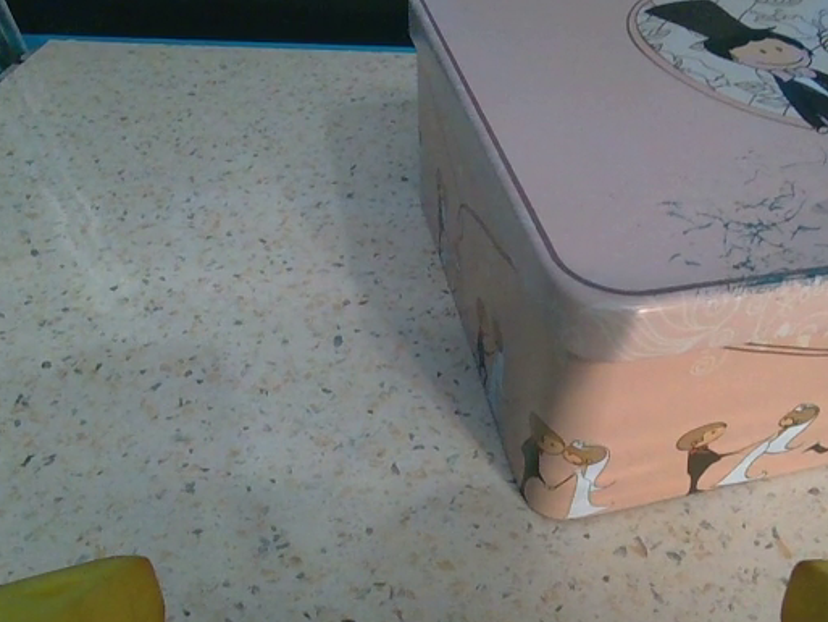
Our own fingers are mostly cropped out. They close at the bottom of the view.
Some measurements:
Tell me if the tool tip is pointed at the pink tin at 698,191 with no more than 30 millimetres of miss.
No.
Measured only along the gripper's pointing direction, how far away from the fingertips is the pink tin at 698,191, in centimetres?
7.6
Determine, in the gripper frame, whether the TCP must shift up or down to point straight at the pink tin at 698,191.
up
